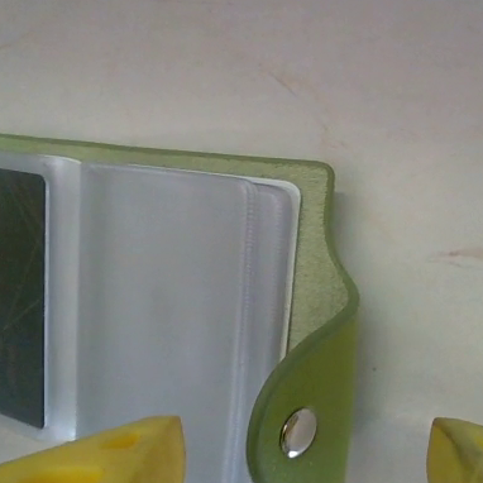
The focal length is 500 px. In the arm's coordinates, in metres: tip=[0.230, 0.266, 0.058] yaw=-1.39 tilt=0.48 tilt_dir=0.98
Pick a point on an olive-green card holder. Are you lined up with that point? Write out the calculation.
Olive-green card holder: at (320, 340)
Spot straight below the gripper: (345, 391)
Error right in the image ≈ -0.005 m
Error up in the image ≈ 0.014 m
Image right, in the arm's axes = (cos(yaw), sin(yaw)) = (cos(-1.39), sin(-1.39)) = (0.180, -0.984)
Image up, in the arm's axes = (-sin(yaw), cos(yaw)) = (0.984, 0.180)
Move = error right × image right + error up × image up = -0.005 × (0.180, -0.984) + 0.014 × (0.984, 0.180) = (0.013, 0.007) m
Target = tip + move = (0.230, 0.266) + (0.013, 0.007) = (0.243, 0.273) m
Length of the move = √(0.013² + 0.007²) = 0.015 m
Lined up (within 0.02 m)? 0.015 < 0.02, so yes
